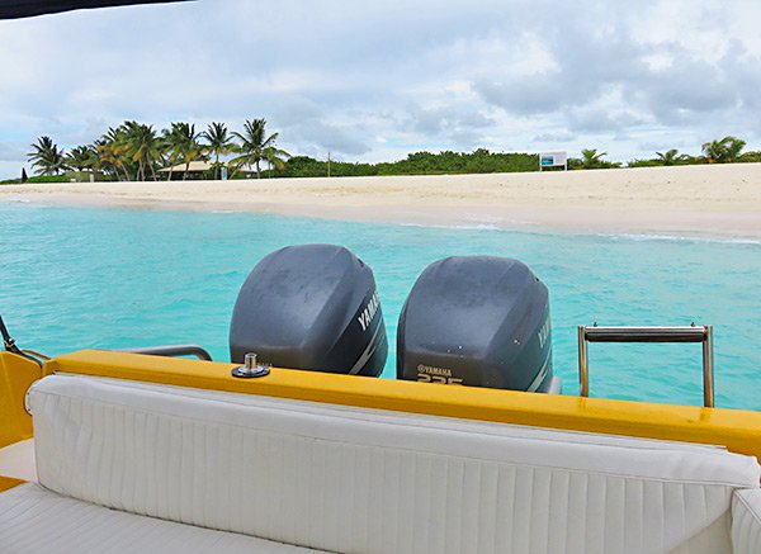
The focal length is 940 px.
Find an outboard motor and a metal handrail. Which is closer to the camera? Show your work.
Outboard motor: pixel (311, 312), depth ≈ 391.1 cm
Metal handrail: pixel (648, 337), depth ≈ 296.3 cm
Depths: 296.3 < 391.1
Closer: metal handrail
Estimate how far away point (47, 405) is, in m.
3.333
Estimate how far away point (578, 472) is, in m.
2.784
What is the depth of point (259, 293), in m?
4.081
